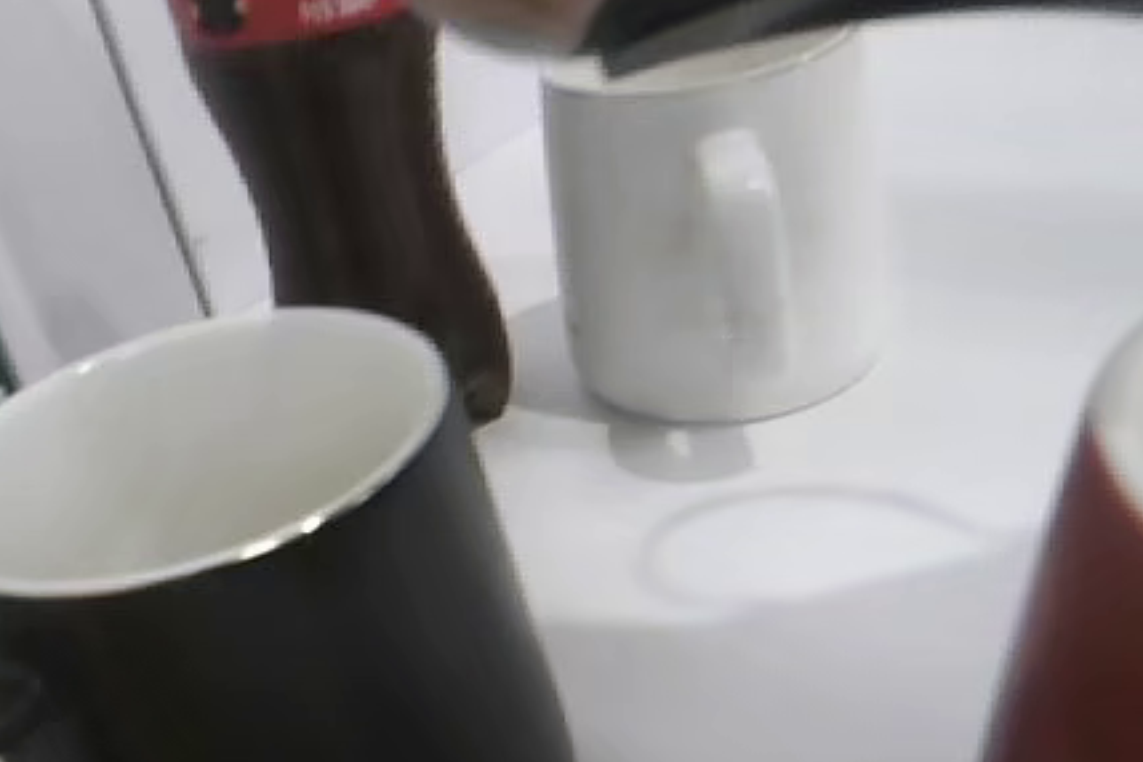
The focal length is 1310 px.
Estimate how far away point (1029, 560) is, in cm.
27.2
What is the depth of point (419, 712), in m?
0.188
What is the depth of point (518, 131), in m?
0.575
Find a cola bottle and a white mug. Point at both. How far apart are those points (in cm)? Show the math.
Cola bottle: pixel (342, 142), depth ~ 30.9 cm
White mug: pixel (726, 222), depth ~ 29.3 cm
Offset across the image ~ 9.1 cm
Depth offset = 30.9 - 29.3 = 1.6 cm
Total distance = sqrt(offset across the image**2 + depth offset**2) = sqrt(9.1**2 + 1.6**2) = 9.2 cm
